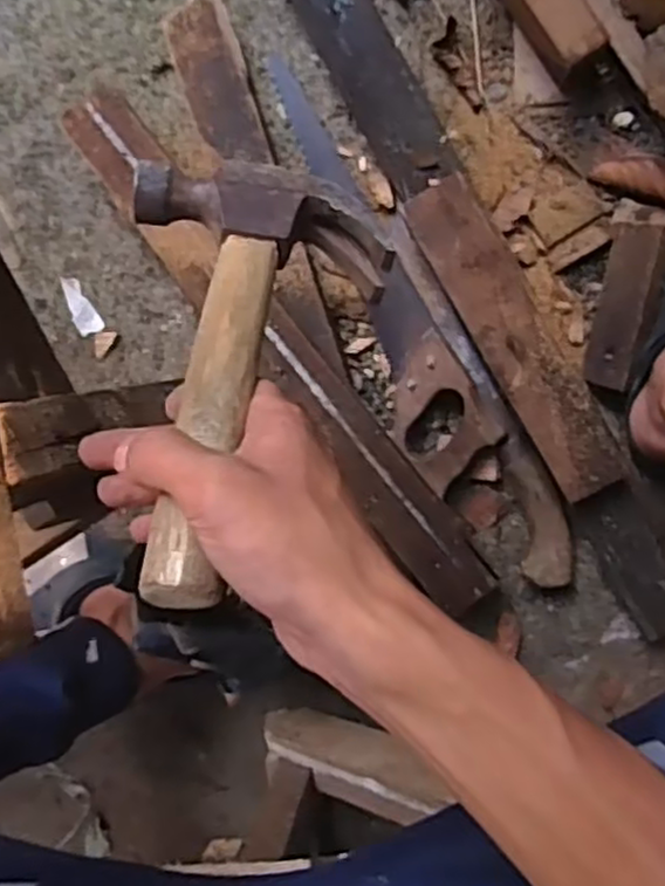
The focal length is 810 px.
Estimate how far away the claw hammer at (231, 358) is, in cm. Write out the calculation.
Edges: (217, 166), (217, 604)
Physical span parallel to the image plane ≈ 18.5 cm
Span in the image = 604 - 166 = 438 px
Distance from the camera = focal length · physical span / span in the image = 810 · 18.5 / 438 = 34.2 cm
